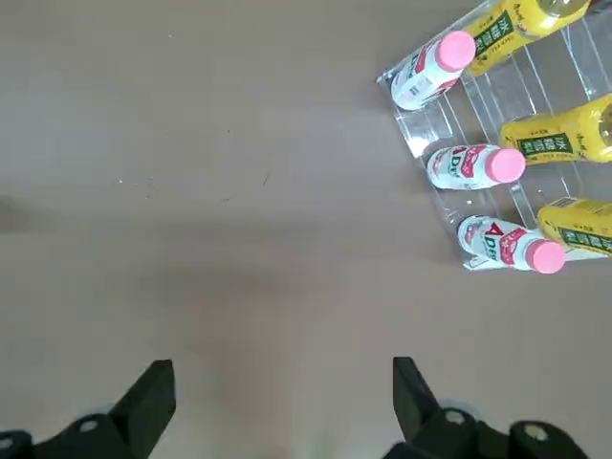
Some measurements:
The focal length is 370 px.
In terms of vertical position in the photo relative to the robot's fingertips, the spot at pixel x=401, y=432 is further down.
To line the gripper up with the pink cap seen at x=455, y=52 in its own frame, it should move 16.9 centimetres right and 22.0 centimetres up.
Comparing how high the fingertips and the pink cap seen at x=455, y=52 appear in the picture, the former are lower.
